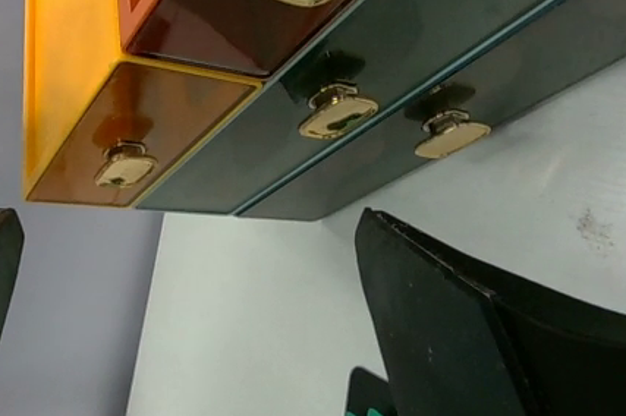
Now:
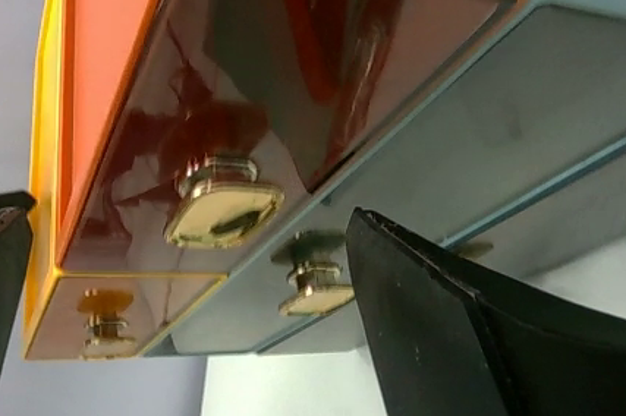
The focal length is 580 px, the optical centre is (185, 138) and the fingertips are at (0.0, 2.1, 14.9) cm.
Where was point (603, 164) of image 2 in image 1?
out of view
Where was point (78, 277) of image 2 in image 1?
[140, 65]
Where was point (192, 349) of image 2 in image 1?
[178, 204]
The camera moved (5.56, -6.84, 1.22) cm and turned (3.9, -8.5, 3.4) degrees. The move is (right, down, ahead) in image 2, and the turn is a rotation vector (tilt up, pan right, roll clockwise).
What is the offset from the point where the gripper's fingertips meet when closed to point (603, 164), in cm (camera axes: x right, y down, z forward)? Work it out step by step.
Match in image 1: out of view, so can't triangulate
Depth ≈ 18.6 cm
Right of the camera ≈ 13.6 cm
Down from the camera ≈ 0.9 cm
Offset = (right, down, depth) - fingertips = (13.6, 0.9, 18.6) - (0.0, 2.1, 14.9) = (13.6, -1.2, 3.7) cm
Between the fingers? no
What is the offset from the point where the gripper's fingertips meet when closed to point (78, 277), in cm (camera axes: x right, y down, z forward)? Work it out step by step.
Match in image 1: (140, 65)
Lens distortion: small
Without the rotation = (140, 65) rotated by (-3.9, 8.5, -3.4) degrees = (223, 105)
Disparity in y = 105 - 277 = -172 px
Pixels from centre = 105 - 138 = -33 px
Depth = (focal length · move down - pixels from centre · move ahead) / disparity = (580 · (-6.84) - (-33) · 1.22) / (-172) = (-3967.2 - (-40.26)) / (-172) = -3926.94 / (-172) = 22.8 cm
Right of the camera = (x - centre x) · depth / focal length = (78 - 185) · 22.8 / 580 = -4.2 cm
Down from the camera = (y - centre y) · depth / focal length = (277 - 138) · 22.8 / 580 = 5.5 cm
Offset = (right, down, depth) - fingertips = (-4.2, 5.5, 22.8) - (0.0, 2.1, 14.9) = (-4.2, 3.4, 7.9) cm
Between the fingers? no
